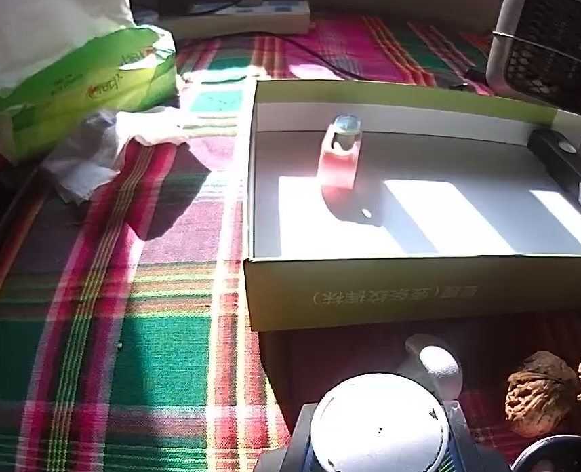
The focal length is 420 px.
From the camera's viewpoint, the farther of the pink bottle @ <341, 165> and the white lid @ <378, 443> is the pink bottle.
The image puts the tissue pack @ <89, 77> at a depth of 9.9 in.
The straight-line distance between the black light @ <567, 169> and the small heater @ <560, 43> is 5.4 in.
The estimated depth of the black light @ <567, 169> from the camera is 8.5 in.
Along the camera's viewing axis, the small heater @ <560, 43> is 10.5 in out.
The spot at <575, 429> has a depth from the camera of 4.5 in.
A string stretched from the power strip @ <245, 20> to the spot at <318, 133> would measure 9.7 in.
